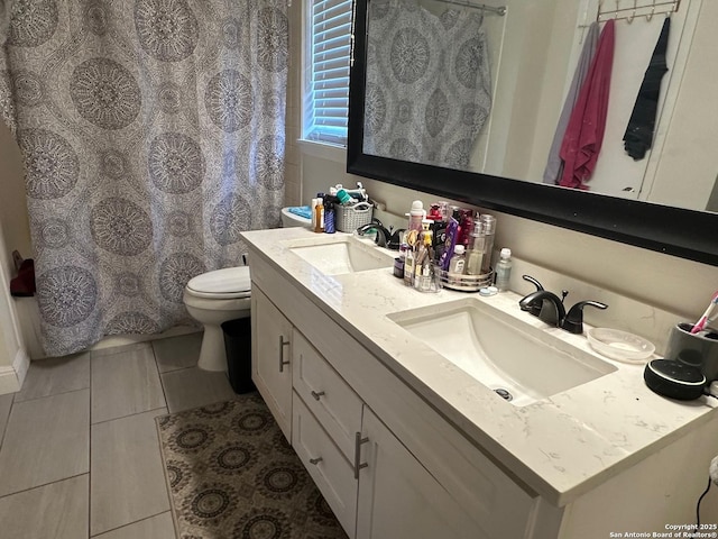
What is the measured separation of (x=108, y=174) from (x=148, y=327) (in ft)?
2.77

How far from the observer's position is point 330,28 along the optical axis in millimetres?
2180

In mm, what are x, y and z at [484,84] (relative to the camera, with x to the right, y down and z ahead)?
(360, -531, 1292)

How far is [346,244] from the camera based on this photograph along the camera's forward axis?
1.79 meters

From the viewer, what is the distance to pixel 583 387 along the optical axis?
82cm

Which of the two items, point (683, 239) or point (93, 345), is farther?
point (93, 345)

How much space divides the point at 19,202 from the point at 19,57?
79 centimetres

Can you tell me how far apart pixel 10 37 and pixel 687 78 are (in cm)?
236

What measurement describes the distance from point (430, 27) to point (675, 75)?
2.77 ft

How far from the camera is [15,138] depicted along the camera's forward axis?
2.01m

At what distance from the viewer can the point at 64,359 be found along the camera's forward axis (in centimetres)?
235

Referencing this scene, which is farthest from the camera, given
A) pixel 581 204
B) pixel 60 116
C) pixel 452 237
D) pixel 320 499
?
pixel 60 116

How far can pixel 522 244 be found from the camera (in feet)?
4.10

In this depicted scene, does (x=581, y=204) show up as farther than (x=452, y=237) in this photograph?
No

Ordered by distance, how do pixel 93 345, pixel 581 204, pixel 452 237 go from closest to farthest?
pixel 581 204 < pixel 452 237 < pixel 93 345

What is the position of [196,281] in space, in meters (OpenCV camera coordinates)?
(-0.80, 0.06, 2.22)

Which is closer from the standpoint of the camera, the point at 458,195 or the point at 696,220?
the point at 696,220

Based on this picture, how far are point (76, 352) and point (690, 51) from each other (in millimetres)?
2729

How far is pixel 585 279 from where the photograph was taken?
1.09 meters

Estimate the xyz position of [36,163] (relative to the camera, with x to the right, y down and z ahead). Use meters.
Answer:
(-1.43, -0.47, 2.00)

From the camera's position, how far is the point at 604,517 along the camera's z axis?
70cm

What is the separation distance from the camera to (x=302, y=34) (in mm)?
2393

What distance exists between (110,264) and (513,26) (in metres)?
2.13
